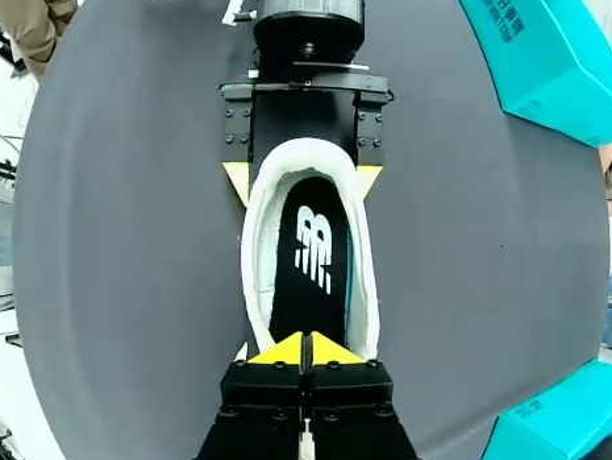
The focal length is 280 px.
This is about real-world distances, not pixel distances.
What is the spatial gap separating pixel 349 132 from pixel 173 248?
0.194 metres

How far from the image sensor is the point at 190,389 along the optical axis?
0.221 meters

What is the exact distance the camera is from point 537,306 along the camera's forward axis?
0.830 feet

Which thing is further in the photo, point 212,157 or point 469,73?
point 469,73

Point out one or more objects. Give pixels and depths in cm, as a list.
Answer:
- black insole (313, 253): 19.7 cm

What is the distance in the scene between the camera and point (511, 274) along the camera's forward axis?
252mm

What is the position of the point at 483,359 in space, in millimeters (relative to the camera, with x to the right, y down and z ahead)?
(203, 148, 244)

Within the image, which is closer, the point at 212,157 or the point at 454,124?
the point at 212,157

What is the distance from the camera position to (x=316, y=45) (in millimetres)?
145

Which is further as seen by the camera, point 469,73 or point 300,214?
point 469,73

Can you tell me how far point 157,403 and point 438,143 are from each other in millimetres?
402

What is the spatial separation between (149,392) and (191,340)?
0.088 m

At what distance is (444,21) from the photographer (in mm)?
269

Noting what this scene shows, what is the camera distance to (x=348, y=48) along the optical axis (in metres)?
0.149

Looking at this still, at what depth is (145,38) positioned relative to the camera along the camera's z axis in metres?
0.238

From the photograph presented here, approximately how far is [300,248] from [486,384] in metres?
0.283

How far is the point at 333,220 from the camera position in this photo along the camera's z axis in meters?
0.195

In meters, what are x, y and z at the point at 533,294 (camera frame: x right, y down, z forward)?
(0.286, 0.081, 0.253)
